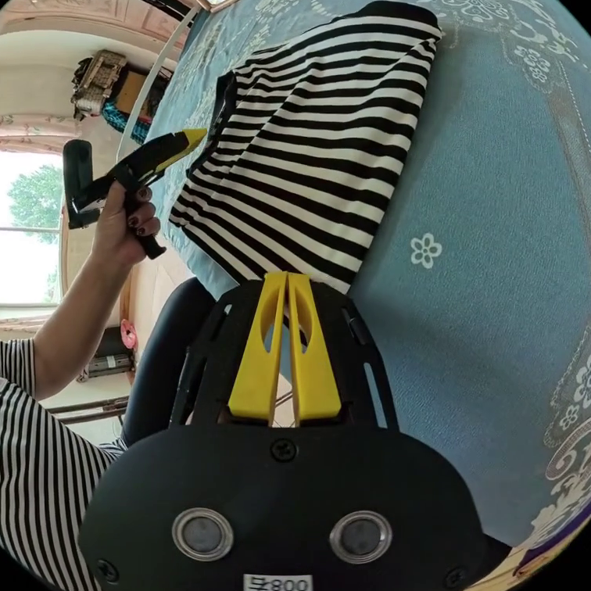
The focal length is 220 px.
Range to the surface at (x=410, y=198)? Give it in metres.
=> 0.146
Checking: how far is the surface at (x=381, y=238) from my camera right now? Give it in metres.
=> 0.163
distance from camera to the surface at (x=321, y=147)? Give it in metres.
=> 0.185
If you measured from the camera, how much farther would the surface at (x=227, y=186) be than the surface at (x=253, y=406)? Give it in metres.
=> 0.192
What's the distance from my viewpoint to the surface at (x=460, y=137)? Give it in metres.
=> 0.113
